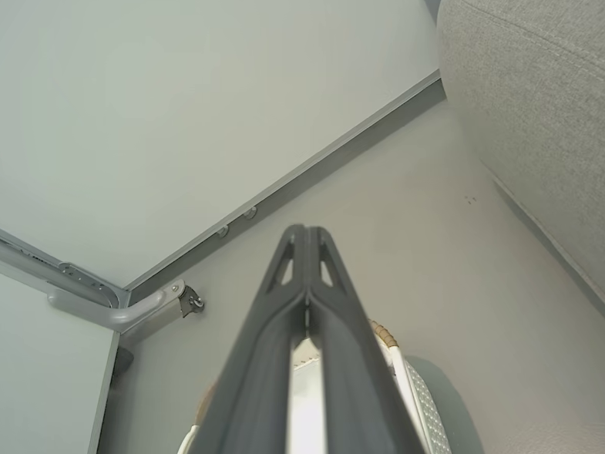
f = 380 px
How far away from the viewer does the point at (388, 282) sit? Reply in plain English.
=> The camera's distance to the point at (388, 282) comes out to 615 millimeters.
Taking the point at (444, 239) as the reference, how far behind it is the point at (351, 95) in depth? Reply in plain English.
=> How much farther the point at (351, 95) is than the point at (444, 239) from the camera: 119 millimeters.
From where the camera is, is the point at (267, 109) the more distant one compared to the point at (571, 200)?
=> Yes.
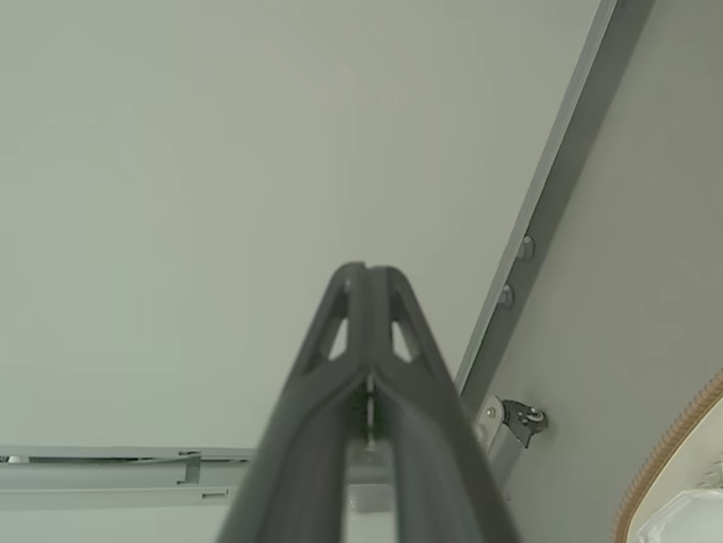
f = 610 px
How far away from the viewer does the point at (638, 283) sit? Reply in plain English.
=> The camera's distance to the point at (638, 283) comes out to 709 millimeters.
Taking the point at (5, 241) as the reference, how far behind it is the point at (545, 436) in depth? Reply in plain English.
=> How much farther the point at (545, 436) is than the point at (5, 241) from the camera: 142 millimeters.
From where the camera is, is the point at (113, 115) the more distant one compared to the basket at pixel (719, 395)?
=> Yes.
